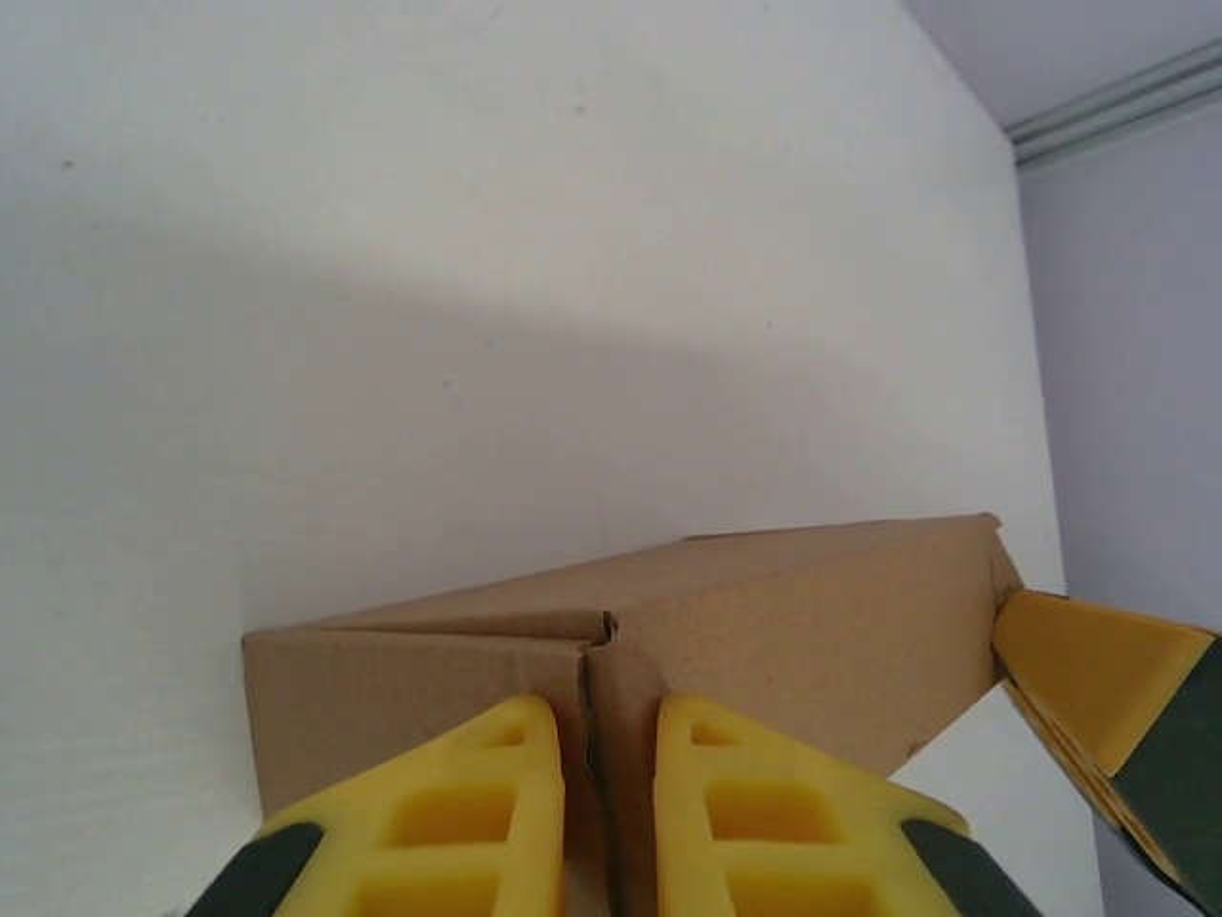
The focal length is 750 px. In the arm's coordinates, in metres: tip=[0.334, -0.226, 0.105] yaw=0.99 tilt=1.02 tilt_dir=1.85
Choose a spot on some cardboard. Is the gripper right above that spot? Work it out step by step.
Cardboard: pixel (842, 635)
Spot straight below the gripper: (301, 699)
Gap right in the image: about 0.057 m
Gap up in the image: about 0.013 m
Image right, in the arm's axes = (cos(yaw), sin(yaw)) = (cos(0.99), sin(0.99)) = (0.549, 0.836)
Image up, in the arm's axes = (-sin(yaw), cos(yaw)) = (-0.836, 0.549)
Move = gap right * image right + gap up * image up = 0.057 * (0.549, 0.836) + 0.013 * (-0.836, 0.549) = (0.020, 0.055) m
Target = tip + move = (0.334, -0.226) + (0.020, 0.055) = (0.354, -0.171) m
Distance to move = sqrt(0.020^2 + 0.055^2) = 0.059 m
Lined up (within 0.02 m)? 0.059 >= 0.02, so no
